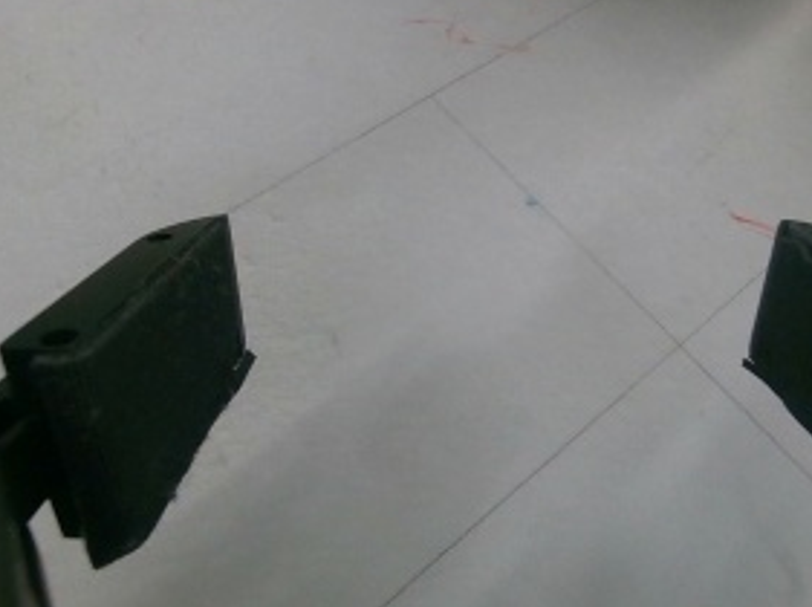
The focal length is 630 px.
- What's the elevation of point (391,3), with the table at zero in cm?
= 0.0
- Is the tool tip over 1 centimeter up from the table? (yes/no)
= yes
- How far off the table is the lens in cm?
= 13.1
